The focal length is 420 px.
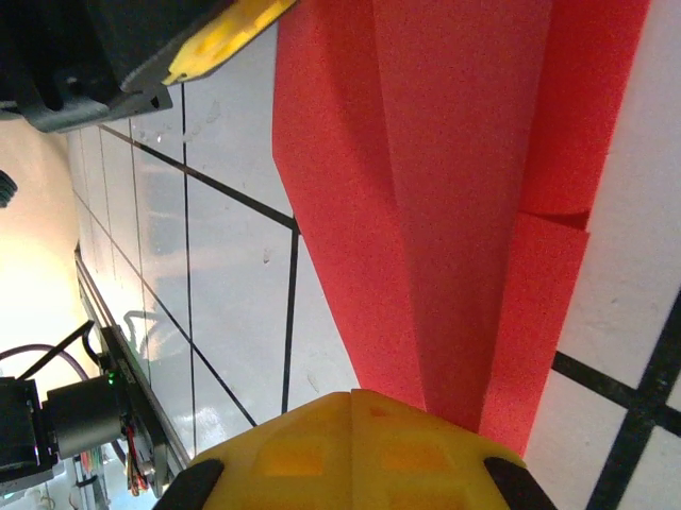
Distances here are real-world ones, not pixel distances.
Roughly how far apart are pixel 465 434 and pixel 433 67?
0.069 metres

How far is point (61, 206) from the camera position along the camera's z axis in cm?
58.9

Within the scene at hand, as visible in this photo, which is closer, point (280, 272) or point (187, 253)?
point (280, 272)

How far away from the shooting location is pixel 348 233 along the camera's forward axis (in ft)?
0.377

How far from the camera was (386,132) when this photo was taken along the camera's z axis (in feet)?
0.321

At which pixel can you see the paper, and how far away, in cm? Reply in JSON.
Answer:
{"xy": [447, 211], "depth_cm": 8.7}

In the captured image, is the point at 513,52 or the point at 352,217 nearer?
the point at 513,52

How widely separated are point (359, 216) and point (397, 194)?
0.051 feet

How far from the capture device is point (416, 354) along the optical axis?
0.099m

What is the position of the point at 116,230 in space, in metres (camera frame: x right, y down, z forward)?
(-0.192, -0.025, 0.359)

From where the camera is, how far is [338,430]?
0.072m

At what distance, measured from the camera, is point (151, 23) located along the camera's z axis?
0.221 feet

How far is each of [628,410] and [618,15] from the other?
0.197ft

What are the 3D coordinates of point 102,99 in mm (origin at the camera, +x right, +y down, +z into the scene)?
(-44, -29, 76)

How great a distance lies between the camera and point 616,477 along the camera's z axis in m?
0.070

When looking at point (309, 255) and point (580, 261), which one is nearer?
point (580, 261)

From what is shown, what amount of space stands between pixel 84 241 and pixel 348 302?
514mm

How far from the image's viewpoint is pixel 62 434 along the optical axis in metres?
0.350
